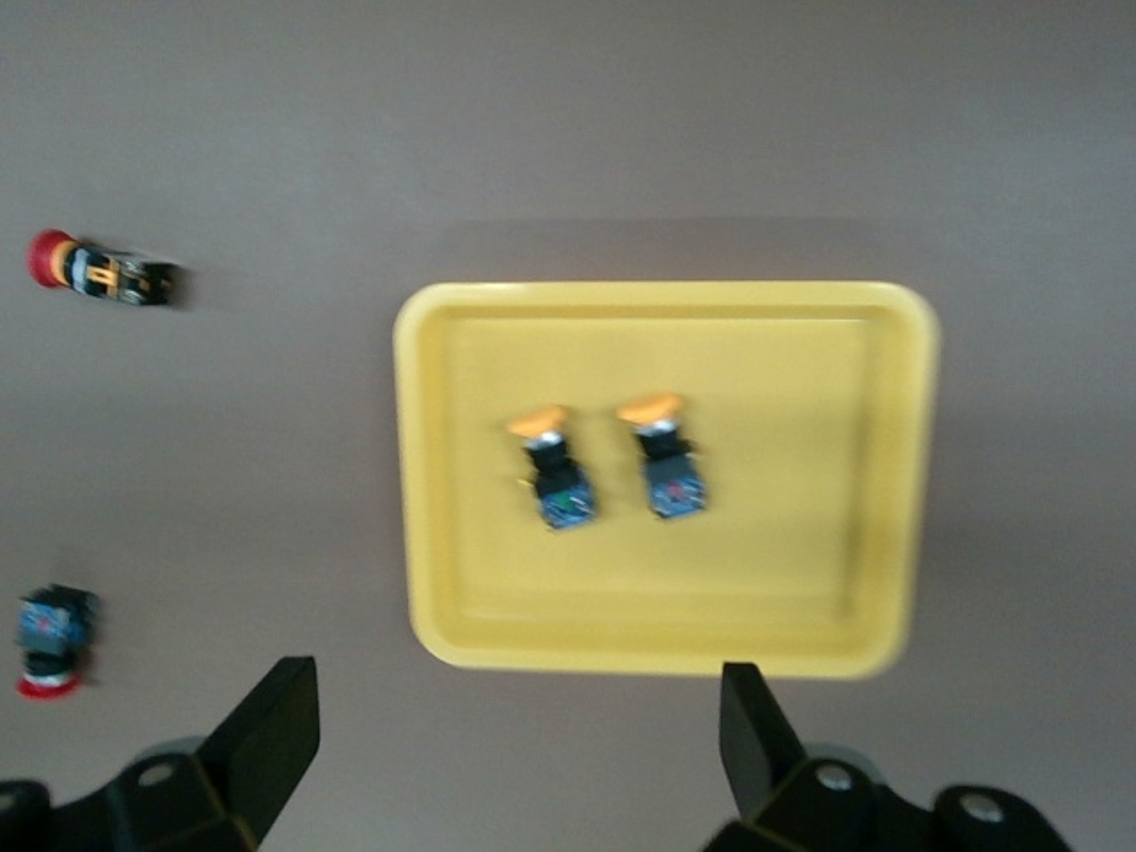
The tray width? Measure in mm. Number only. 338
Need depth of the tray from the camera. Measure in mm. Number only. 471
